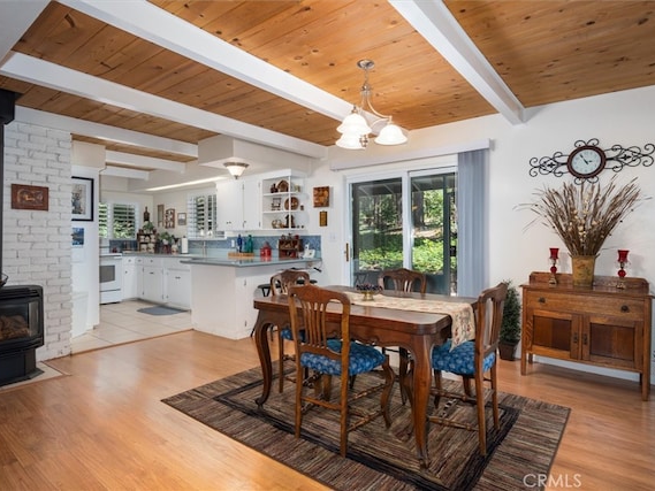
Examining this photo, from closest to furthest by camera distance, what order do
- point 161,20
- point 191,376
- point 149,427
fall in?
point 161,20 < point 149,427 < point 191,376

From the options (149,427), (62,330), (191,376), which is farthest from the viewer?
(62,330)

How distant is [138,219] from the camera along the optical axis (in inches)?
333

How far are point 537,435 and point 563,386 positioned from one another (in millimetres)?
1028

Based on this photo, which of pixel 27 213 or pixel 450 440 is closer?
pixel 450 440

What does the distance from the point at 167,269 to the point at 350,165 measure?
384cm

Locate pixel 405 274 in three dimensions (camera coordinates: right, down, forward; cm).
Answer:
(69, 25, 344)

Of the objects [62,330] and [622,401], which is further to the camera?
[62,330]

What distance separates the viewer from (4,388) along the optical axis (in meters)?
3.21

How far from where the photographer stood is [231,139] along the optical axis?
4577mm

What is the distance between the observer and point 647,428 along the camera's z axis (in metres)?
2.47

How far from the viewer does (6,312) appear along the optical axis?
10.9 ft

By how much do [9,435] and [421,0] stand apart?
134 inches

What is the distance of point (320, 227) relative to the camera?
5473 millimetres

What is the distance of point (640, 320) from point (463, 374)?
169cm

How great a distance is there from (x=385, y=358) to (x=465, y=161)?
250 cm

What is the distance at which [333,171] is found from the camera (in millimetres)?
5308

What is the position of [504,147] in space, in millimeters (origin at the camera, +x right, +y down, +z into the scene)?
(1798, -991, 3920)

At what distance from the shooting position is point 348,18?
87.0 inches

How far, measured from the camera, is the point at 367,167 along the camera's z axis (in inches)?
193

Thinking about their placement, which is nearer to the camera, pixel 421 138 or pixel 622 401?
pixel 622 401

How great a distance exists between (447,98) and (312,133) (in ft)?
5.77

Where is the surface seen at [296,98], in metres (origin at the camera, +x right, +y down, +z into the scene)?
(-0.24, -1.15, 3.06)
